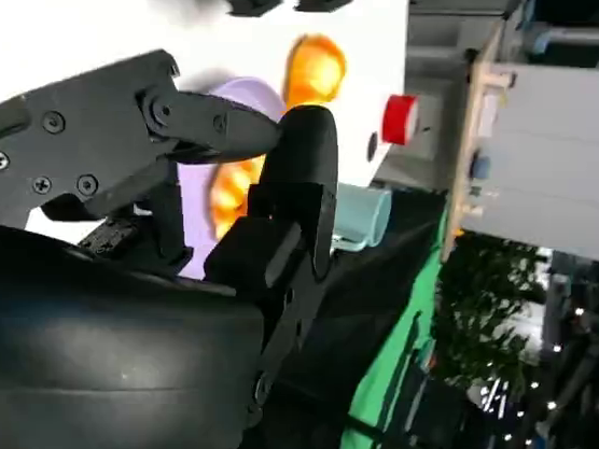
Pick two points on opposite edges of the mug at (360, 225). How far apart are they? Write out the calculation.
True size ≈ 8.8 cm
Edges: (357, 251), (365, 188)
Size in pixels = √((365 − 357)² + (251 − 188)²) = 64 px
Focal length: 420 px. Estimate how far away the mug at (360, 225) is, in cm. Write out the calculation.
Distance from the camera = focal length × true size ÷ size in pixels = 420 × 8.8 ÷ 64 = 57.8 cm
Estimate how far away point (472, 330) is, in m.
4.218
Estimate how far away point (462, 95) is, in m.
1.992
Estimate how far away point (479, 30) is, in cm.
206.2
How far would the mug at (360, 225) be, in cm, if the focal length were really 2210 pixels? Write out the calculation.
Distance from the camera = focal length × true size ÷ size in pixels = 2210 × 8.8 ÷ 64 = 303.9 cm
